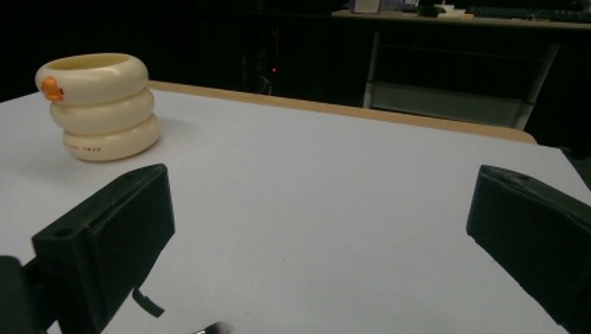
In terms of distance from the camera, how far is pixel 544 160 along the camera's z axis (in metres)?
0.340

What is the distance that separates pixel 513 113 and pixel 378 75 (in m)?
0.676

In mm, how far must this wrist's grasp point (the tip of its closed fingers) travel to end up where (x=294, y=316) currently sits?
105

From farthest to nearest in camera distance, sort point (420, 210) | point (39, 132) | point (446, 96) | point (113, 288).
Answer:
point (446, 96) > point (39, 132) > point (420, 210) > point (113, 288)

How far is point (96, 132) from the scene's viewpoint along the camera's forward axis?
30.6cm

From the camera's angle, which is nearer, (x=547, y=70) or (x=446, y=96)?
(x=547, y=70)

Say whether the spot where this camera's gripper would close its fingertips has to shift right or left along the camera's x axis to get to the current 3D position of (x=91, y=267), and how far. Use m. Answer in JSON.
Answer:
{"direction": "left", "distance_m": 0.049}

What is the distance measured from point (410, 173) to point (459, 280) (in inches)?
5.23

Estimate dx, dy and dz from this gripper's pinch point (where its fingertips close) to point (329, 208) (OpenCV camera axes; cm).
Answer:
(2.2, 2.7, 15.5)

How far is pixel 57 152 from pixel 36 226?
139mm

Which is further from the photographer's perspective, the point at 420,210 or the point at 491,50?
the point at 491,50

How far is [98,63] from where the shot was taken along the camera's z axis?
1.141 ft

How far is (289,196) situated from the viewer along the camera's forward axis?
0.916 feet

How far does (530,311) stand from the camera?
184mm

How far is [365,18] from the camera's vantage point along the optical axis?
1.031 metres

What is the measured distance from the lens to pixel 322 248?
226mm

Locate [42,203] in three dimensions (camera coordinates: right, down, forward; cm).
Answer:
(-22.5, 3.2, 26.8)

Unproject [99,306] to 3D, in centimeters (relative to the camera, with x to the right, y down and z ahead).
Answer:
(-4.0, 2.8, 6.1)

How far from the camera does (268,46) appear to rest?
6.620 feet

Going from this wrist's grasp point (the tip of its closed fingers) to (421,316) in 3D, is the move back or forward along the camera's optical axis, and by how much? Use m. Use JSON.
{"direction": "forward", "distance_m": 0.067}

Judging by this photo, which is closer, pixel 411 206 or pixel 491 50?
pixel 411 206

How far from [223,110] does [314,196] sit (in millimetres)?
244

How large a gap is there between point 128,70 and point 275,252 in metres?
0.240

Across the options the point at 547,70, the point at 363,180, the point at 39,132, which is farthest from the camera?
the point at 547,70

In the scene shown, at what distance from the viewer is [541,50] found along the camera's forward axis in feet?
4.235

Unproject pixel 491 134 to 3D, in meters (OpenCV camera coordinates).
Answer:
(0.287, -0.049, 0.437)

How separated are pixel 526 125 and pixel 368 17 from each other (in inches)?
41.48
